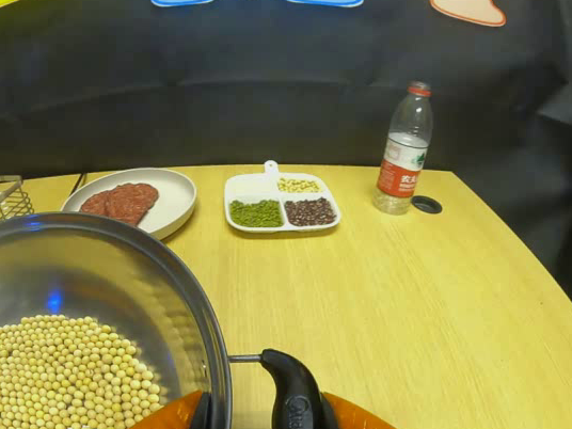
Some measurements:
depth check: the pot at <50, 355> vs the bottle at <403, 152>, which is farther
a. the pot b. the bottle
b. the bottle

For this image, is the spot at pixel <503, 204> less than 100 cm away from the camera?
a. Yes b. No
a. Yes

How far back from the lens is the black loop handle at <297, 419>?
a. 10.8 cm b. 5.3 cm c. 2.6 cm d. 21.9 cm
a. 10.8 cm

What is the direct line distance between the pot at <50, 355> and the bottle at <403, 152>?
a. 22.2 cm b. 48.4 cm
b. 48.4 cm

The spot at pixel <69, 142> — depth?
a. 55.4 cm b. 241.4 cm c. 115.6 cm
a. 55.4 cm

